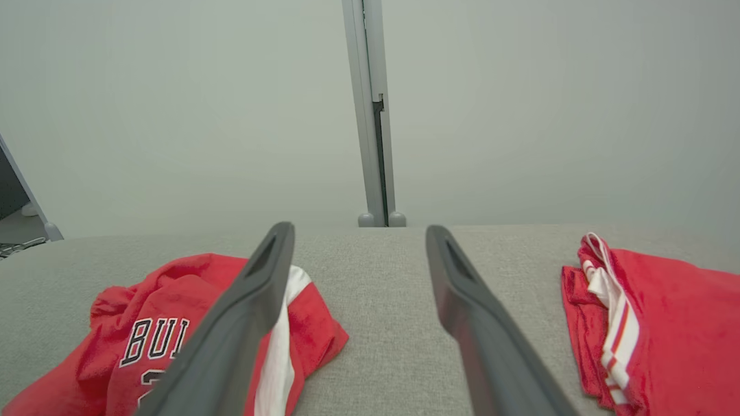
Farther one, point x=94, y=310 or point x=256, y=169?
Point x=256, y=169

How far is point x=101, y=352 from me, looking through this camera?
About 7.4 inches

camera to point x=384, y=306 distance pls
About 12.3 inches

How distant is point x=256, y=169 from point x=384, y=306?
About 22.1 inches

